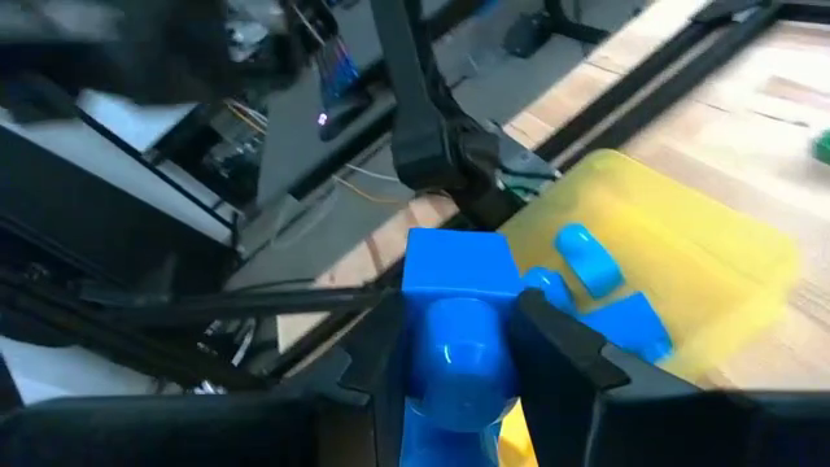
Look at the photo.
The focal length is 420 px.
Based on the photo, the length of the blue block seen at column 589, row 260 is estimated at seven centimetres.
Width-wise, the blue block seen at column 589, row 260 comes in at three centimetres.
